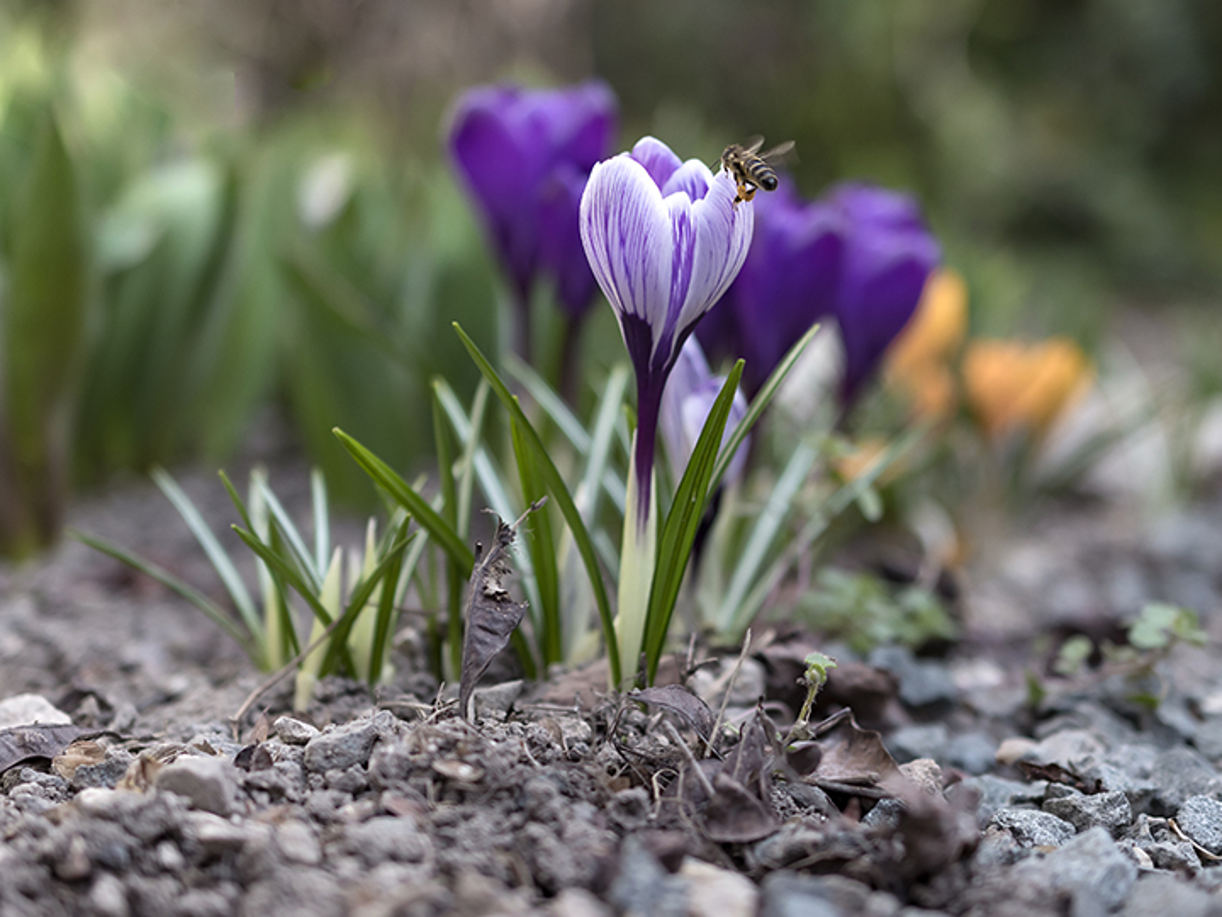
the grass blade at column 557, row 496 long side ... 88 mm
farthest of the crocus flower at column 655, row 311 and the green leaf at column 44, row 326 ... The green leaf
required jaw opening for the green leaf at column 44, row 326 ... 24 mm
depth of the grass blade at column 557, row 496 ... 395 mm
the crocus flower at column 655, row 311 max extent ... 111 mm
